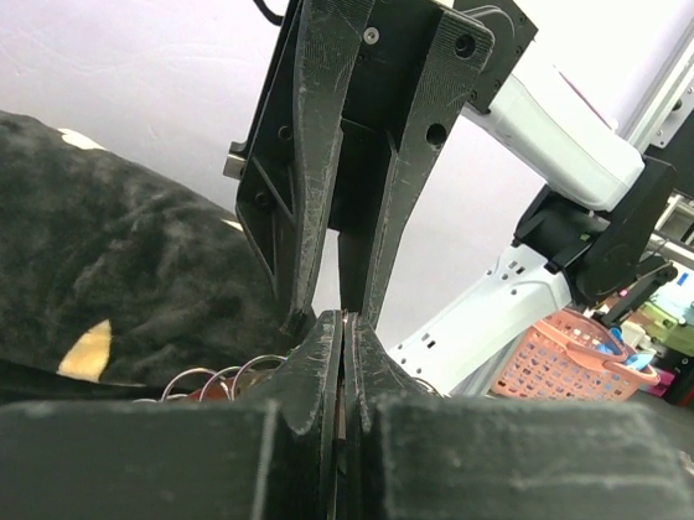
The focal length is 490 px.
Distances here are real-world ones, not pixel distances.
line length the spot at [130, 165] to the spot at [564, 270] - 16.8 inches
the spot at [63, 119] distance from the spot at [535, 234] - 24.3 inches
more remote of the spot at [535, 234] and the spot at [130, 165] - the spot at [130, 165]
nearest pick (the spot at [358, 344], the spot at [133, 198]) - the spot at [358, 344]
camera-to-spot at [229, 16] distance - 24.4 inches
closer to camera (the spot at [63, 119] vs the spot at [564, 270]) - the spot at [564, 270]
